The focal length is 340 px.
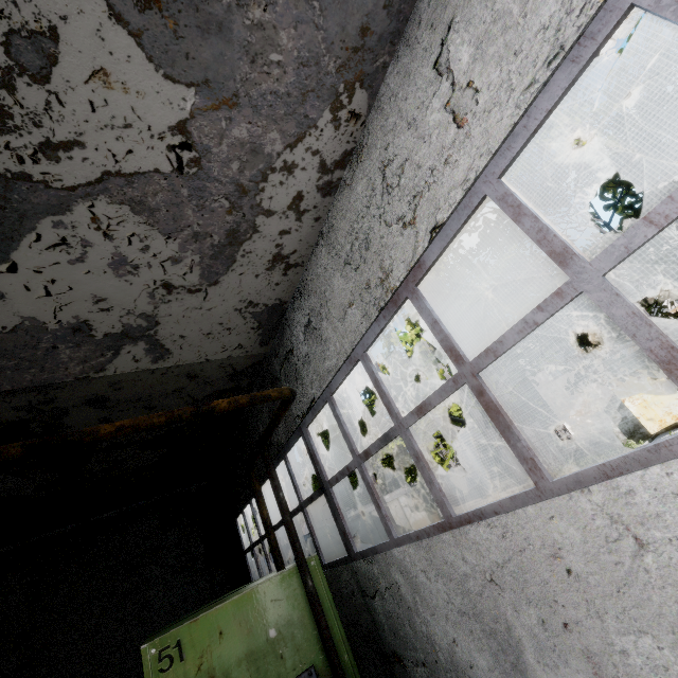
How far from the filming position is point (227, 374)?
7.58 meters

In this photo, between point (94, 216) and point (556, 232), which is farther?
point (94, 216)

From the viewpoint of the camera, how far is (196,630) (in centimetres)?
361

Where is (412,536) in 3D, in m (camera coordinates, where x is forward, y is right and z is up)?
(4.34, 0.94, -2.53)

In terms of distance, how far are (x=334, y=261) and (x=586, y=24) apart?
3381 mm

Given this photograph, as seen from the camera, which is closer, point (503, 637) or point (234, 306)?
point (503, 637)

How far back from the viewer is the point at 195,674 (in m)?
3.42

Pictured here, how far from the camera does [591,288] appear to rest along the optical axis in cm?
243

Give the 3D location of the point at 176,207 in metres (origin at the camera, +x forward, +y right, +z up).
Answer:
(3.98, -1.91, 1.55)

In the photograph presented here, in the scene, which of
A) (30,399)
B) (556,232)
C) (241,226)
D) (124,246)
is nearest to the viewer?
(556,232)

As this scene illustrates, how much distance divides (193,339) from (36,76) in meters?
4.01

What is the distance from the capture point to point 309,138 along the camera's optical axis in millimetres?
3977

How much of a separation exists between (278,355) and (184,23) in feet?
17.3

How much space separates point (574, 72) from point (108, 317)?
5.77 meters

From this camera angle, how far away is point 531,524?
2.97 meters

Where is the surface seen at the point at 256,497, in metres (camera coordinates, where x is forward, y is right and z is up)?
(5.05, -1.22, -2.36)

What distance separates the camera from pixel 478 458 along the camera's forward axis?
19.9 m

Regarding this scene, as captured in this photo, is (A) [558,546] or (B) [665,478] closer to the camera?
(B) [665,478]

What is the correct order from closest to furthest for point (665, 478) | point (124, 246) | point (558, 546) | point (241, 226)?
point (665, 478)
point (558, 546)
point (124, 246)
point (241, 226)

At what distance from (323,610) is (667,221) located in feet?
16.6

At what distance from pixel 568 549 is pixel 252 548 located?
10.5m

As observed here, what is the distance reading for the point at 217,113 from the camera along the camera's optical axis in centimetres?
338

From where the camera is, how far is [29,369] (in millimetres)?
5043
